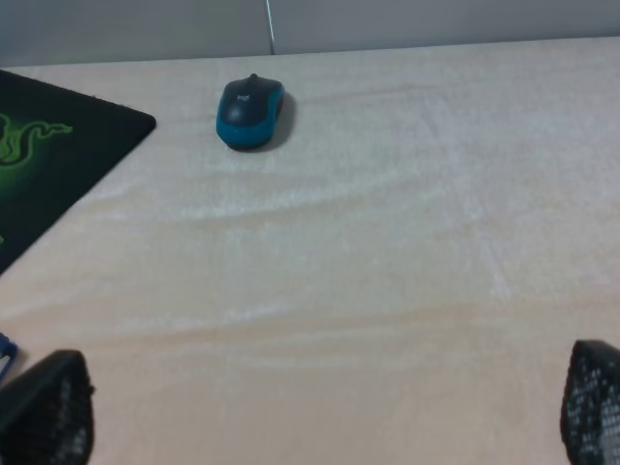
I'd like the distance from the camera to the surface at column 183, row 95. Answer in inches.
25.0
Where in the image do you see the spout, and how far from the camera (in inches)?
not visible
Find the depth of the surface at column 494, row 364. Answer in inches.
15.7
